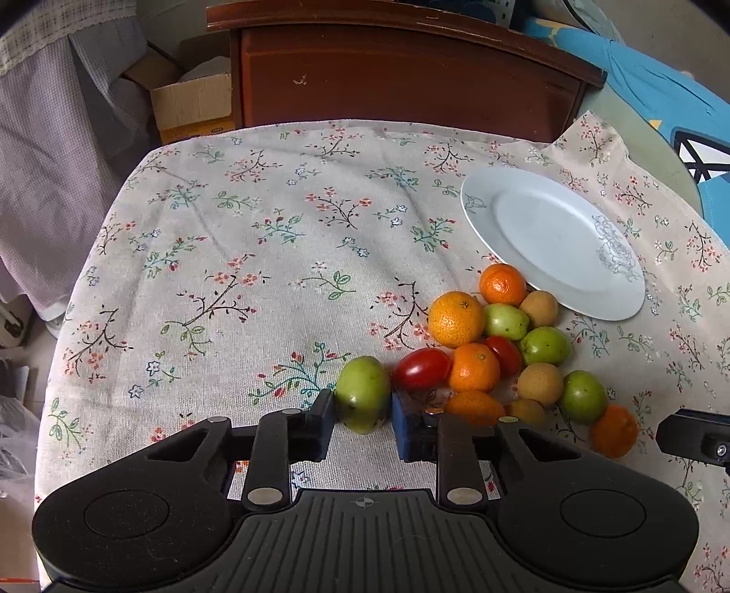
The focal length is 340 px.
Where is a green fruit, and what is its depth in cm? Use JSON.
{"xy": [362, 388], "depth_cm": 14.3}
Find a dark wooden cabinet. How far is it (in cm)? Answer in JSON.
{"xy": [402, 77], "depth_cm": 30.7}
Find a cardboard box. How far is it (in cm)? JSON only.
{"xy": [196, 105], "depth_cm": 37.4}
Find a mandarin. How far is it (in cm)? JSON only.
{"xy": [613, 431], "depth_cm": 14.6}
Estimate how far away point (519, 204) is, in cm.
29.7
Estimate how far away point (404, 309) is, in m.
0.208
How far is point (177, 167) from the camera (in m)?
0.284
